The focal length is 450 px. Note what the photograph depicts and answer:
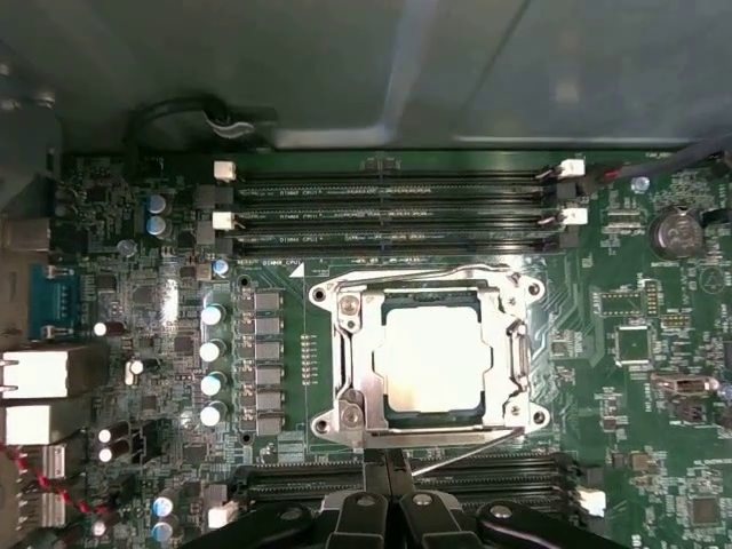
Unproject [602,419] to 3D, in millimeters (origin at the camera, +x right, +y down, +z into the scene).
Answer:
(104, 61, 197)

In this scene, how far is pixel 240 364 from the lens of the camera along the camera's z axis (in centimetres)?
19.1

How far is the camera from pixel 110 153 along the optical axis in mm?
195

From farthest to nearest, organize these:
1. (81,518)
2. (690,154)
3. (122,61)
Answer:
(81,518), (690,154), (122,61)

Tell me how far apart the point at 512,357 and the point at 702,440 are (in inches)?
3.80

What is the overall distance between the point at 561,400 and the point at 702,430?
0.067 meters

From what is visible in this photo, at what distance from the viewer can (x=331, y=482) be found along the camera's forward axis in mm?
187

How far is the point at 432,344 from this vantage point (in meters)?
0.187

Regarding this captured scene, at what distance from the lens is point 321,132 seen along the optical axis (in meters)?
0.189

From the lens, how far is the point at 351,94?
0.157 m

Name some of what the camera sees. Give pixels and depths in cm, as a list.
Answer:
- cpu cover (351, 364): 18.8 cm

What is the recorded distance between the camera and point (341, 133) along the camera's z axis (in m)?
0.189

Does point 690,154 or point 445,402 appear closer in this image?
point 690,154

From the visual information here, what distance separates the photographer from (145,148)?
0.624 feet

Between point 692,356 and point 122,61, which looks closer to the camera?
point 122,61

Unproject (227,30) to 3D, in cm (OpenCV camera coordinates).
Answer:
(-3.7, -6.7, 12.0)

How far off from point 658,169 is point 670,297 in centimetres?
6.8

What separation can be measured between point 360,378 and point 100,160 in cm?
14.6
